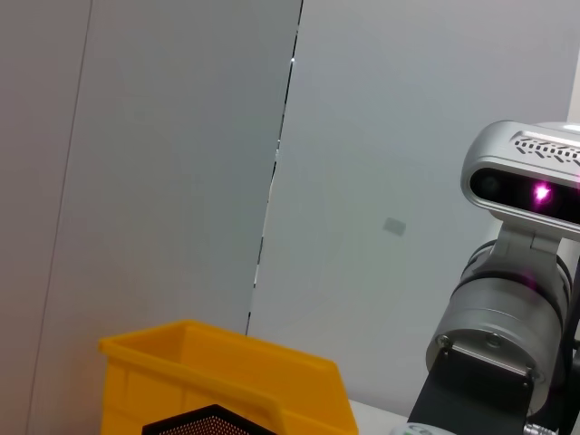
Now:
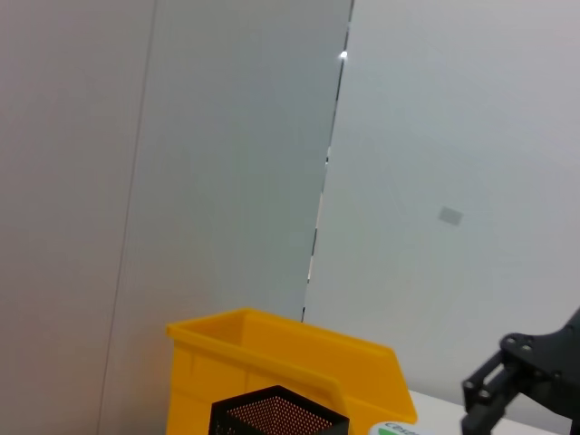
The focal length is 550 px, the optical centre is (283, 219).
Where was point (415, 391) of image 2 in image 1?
[357, 401]
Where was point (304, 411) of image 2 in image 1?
[241, 432]
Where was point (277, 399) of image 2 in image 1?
[214, 418]
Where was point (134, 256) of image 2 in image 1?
[65, 266]
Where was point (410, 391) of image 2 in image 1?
[352, 404]
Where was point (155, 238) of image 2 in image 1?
[89, 247]
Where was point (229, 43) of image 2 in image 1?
[174, 44]
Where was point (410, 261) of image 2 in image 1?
[355, 270]
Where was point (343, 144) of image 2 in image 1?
[290, 151]
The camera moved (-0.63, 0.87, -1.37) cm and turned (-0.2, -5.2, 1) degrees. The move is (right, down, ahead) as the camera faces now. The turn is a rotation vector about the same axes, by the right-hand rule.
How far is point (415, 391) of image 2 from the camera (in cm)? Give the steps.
Match in image 1: (357, 401)
Lens distortion: small
Corrected for the turn = (357, 401) rotated by (0.2, 5.2, -1) degrees = (412, 400)
Disparity in y = 400 - 391 = 9 px, too small to triangulate
Estimated depth ≈ 82.6 cm
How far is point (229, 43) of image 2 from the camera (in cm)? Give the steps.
Match in image 1: (174, 44)
Lens distortion: small
Corrected for the turn = (174, 44) rotated by (0.2, 5.2, -1) degrees = (222, 46)
Disparity in x = 222 - 229 = -7 px, too small to triangulate
Estimated depth ≈ 61.7 cm
